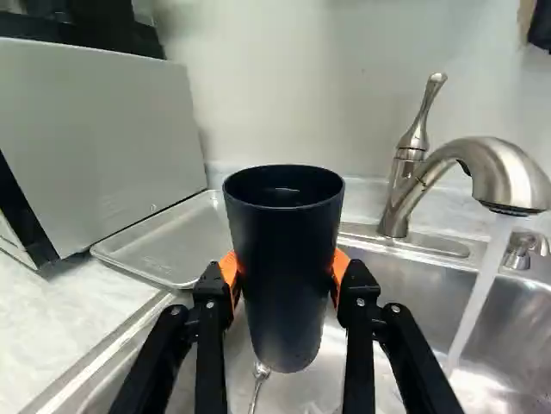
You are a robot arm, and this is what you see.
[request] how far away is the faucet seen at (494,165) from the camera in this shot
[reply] That's 0.166 metres.
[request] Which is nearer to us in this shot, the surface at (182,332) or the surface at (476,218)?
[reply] The surface at (182,332), by the look of it.
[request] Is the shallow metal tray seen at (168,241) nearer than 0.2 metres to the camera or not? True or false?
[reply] False
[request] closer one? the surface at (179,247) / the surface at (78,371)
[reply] That would be the surface at (78,371).
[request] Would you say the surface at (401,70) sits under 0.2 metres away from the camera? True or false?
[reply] False
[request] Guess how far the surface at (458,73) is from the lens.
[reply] About 0.352 metres.
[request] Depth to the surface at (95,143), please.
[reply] Roughly 0.328 metres from the viewpoint.
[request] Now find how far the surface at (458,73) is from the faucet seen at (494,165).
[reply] Around 0.308 metres, point to point.
